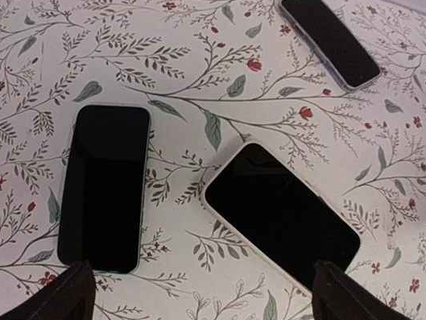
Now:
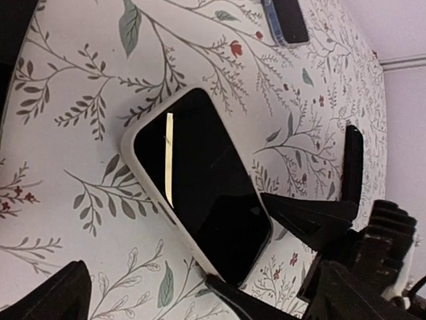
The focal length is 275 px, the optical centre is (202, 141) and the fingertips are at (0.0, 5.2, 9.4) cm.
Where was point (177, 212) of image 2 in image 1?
[259, 246]
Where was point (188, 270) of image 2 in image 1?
[289, 298]
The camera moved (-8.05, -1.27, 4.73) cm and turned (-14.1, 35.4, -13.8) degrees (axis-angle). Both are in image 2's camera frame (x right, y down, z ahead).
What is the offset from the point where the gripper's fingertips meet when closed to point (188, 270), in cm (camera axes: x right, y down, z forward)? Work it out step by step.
Same point in image 1: (289, 298)
Lens distortion: too large to triangulate
Depth ≈ 18.1 cm
Right of the camera ≈ -1.0 cm
Down from the camera ≈ 9.1 cm
Offset = (right, down, depth) - fingertips = (-1.0, 9.1, 18.1) - (0.0, 5.2, 9.4) = (-1.0, 3.9, 8.7) cm
Would closing now pinch that exact spot? no
